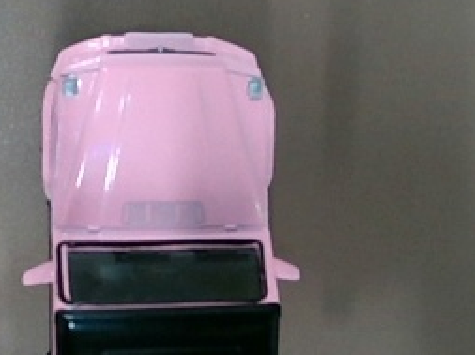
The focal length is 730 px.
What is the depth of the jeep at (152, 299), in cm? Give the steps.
True size ≈ 4.3 cm
Edges: (51, 299), (278, 299)
Size in pixels = 278 - 51 = 227 px
Depth = focal length · true size / size in pixels = 730 · 4.3 / 227 = 13.8 cm
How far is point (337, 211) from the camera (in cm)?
18.7
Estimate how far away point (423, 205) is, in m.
0.19
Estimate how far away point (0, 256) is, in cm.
17.8
